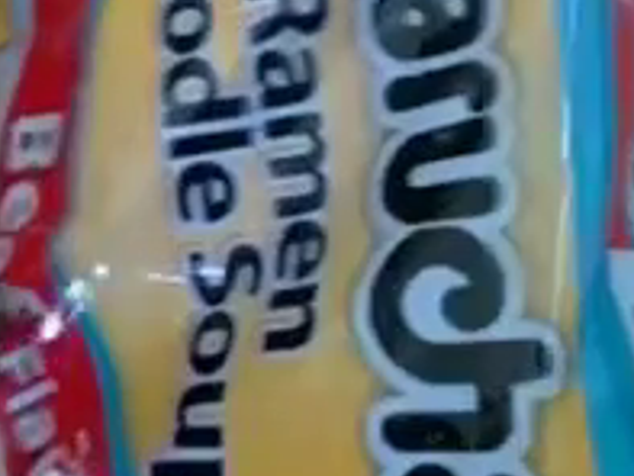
Question: Is point <561, 442> set back farther from the camera than point <78, 168>?
[1] No
[2] Yes
Answer: 1

Question: How far does the camera sit from point <471, 429>?
[1] 88 millimeters
[2] 52 millimeters
Answer: 1

Question: Distance of point <146, 143> from the lens?
[1] 104 millimeters
[2] 60 millimeters
Answer: 1

Question: How far are point <580, 162> and point <78, 168> from each other?
[1] 97 millimeters
[2] 50 millimeters
[3] 188 millimeters
Answer: 2

Question: Guess how far point <580, 162> is from the lens.
[1] 62 millimeters
[2] 88 millimeters
Answer: 2

